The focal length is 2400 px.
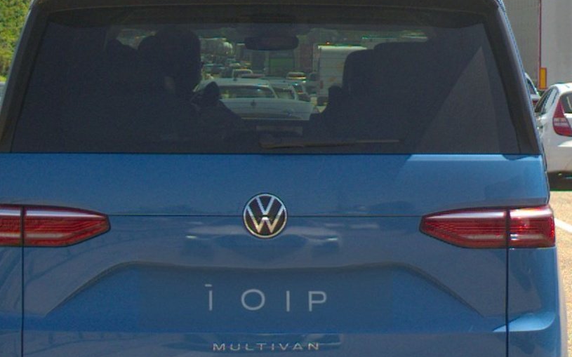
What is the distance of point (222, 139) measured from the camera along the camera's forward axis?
283 inches

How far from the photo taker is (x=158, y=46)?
23.8ft

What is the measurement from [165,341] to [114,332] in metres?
0.18

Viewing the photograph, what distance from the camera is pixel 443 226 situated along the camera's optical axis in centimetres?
707

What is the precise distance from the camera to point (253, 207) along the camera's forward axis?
7065 millimetres

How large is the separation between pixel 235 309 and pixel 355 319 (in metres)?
0.36

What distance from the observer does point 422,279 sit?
23.3ft

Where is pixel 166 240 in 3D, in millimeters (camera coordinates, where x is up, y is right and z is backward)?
(-181, -350, -7055)

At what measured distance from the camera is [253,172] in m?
7.04

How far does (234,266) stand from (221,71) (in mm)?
574

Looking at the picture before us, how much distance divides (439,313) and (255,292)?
1.81 ft

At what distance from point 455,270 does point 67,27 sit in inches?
53.3

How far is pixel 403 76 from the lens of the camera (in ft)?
23.6

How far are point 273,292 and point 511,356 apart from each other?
72cm

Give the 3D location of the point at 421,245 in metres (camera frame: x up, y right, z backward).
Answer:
(-0.19, 0.40, -7.10)

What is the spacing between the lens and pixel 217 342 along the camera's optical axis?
7.06 m

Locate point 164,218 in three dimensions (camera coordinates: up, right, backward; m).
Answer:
(-0.12, -0.36, -7.08)

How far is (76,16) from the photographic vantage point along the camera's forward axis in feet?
23.6
